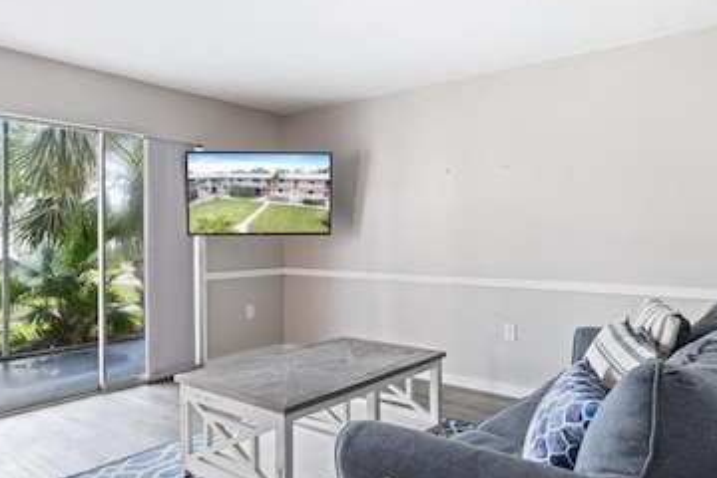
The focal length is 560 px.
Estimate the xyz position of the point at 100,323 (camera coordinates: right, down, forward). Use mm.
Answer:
(-1970, 643, 4093)

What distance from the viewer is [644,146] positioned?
3.58 metres

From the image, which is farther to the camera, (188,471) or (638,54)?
(638,54)

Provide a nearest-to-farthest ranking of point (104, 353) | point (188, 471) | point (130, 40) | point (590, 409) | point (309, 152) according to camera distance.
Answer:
point (590, 409) < point (188, 471) < point (130, 40) < point (104, 353) < point (309, 152)

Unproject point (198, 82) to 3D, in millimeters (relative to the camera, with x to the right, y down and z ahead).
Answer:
(-1286, -1241, 4336)

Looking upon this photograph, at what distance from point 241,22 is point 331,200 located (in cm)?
197

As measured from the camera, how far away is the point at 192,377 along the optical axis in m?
2.62

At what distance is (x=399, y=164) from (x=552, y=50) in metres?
1.44

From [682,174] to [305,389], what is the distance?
8.49 feet

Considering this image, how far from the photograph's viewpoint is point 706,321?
2328 mm

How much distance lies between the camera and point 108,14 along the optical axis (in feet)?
9.67

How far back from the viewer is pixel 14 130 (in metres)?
4.30

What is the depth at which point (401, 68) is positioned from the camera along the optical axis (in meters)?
4.07

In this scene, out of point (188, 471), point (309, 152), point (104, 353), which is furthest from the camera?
point (309, 152)

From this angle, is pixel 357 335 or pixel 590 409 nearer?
pixel 590 409

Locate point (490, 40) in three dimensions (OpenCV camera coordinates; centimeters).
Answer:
(80, -123, 352)

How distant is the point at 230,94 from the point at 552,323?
3.14m

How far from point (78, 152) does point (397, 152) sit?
269cm

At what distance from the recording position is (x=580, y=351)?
8.78 ft

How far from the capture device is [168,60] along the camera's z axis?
3770 millimetres

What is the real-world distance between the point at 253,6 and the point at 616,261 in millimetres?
2693

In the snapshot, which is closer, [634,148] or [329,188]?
[634,148]

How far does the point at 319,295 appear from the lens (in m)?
5.24
